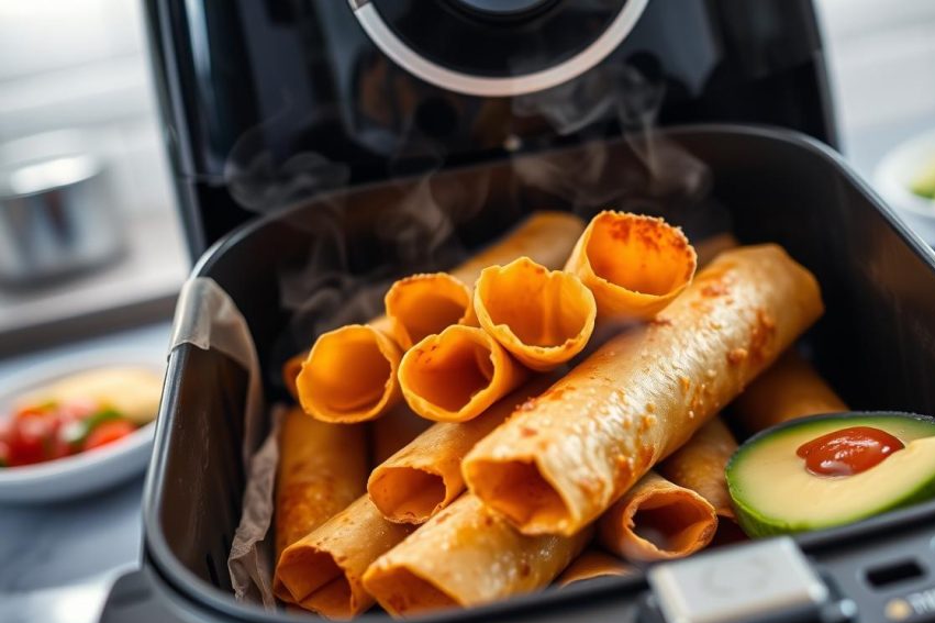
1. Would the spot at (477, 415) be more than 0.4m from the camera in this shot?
Yes
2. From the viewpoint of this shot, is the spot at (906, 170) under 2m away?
Yes
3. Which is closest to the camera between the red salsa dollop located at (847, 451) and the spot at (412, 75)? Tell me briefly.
Pretty sure it's the red salsa dollop located at (847, 451).
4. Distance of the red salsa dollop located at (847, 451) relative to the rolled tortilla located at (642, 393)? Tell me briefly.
The distance is about 0.069m.
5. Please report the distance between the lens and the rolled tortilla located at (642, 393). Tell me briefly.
Somewhere near 0.586m.
